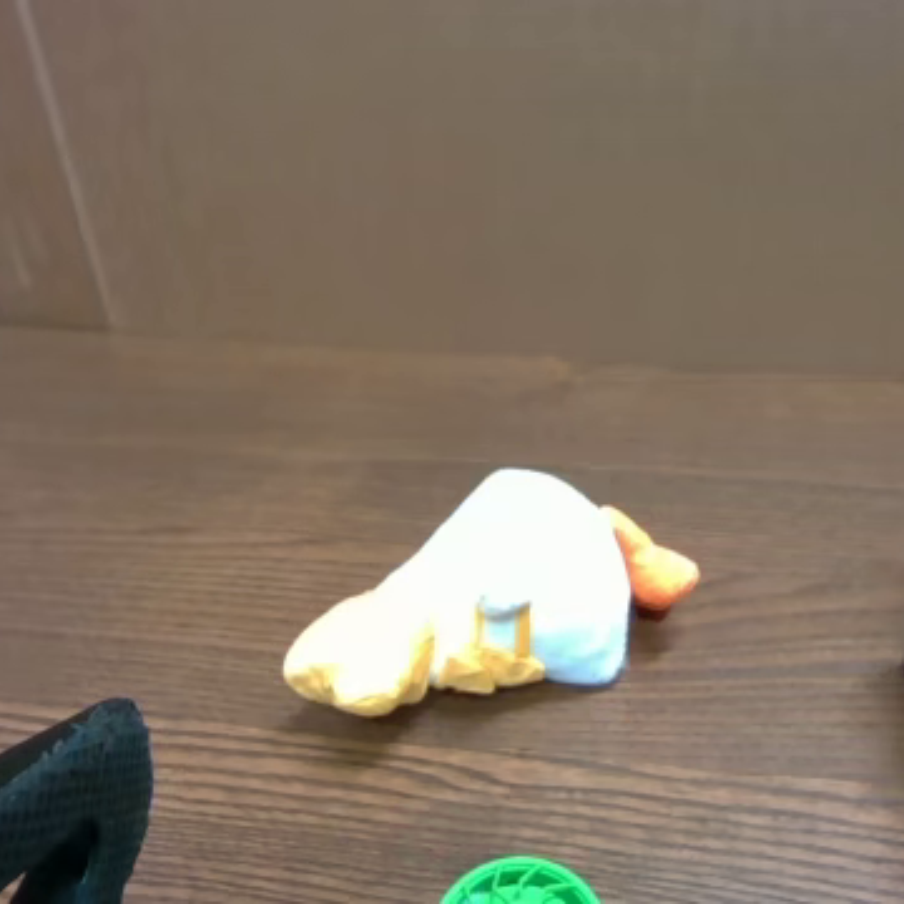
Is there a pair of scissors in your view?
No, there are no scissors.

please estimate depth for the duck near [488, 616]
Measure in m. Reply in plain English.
From the lens, the duck near [488, 616] is about 0.298 m away.

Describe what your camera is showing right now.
A white, yellow and orange soft toy lies on a dark wood-grain surface in front of a plain brown panel, with a dark gripper finger at the lower left and a round green item at the bottom edge.

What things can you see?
I can see a soft toy, a round green plastic item, a dark gripper finger, a wood-grain surface and a brown panel.

